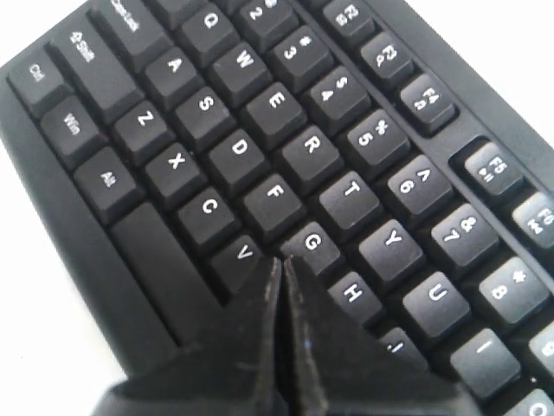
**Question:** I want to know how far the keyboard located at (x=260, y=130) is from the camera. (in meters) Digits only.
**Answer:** 0.139

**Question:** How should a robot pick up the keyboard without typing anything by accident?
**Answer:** Grip it by the outer edges of its frame and avoid pressing on the keys.

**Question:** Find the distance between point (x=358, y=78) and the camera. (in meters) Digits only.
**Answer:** 0.141

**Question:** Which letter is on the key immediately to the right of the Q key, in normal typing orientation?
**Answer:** W

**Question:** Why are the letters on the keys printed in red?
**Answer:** The letters on the keys are actually printed in white, not red.

